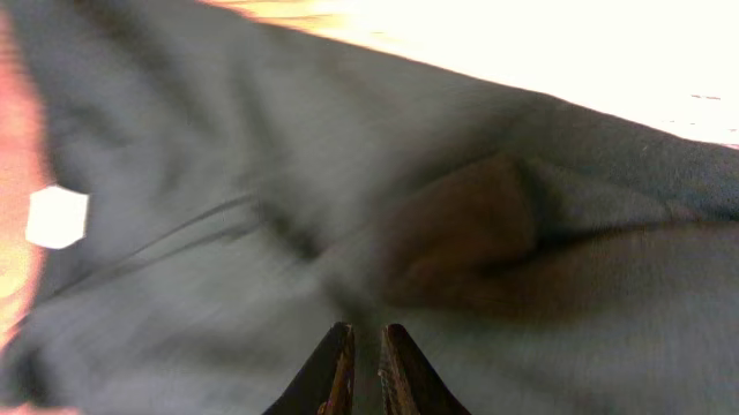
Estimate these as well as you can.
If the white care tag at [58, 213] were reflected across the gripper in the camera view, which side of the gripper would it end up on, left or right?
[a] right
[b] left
[a]
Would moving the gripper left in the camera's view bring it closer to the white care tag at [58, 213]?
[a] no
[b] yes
[b]
